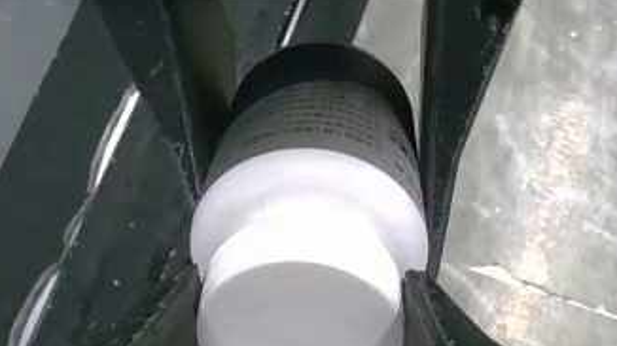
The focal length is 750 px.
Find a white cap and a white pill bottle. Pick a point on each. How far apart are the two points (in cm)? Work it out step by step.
White cap: at (299, 320), depth ≈ 13.4 cm
White pill bottle: at (307, 239), depth ≈ 13.1 cm
Difference in the image plane ≈ 1.5 cm
Depth difference = 13.4 - 13.1 = 0.3 cm
Distance = sqrt(difference in the image plane^2 + depth difference^2) = sqrt(1.5^2 + 0.3^2) = 1.5 cm
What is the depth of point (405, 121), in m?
0.18
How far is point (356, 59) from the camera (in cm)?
18.3
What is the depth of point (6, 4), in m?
0.43
